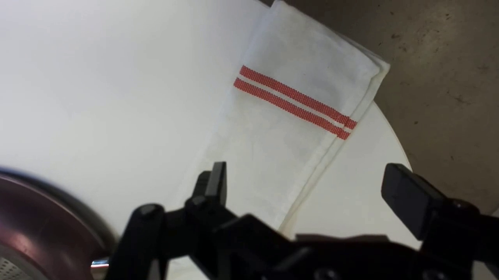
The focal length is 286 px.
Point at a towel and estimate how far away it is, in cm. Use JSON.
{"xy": [280, 163], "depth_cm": 34.3}
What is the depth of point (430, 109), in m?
1.104
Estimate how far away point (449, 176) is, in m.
1.216
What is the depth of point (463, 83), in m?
1.064
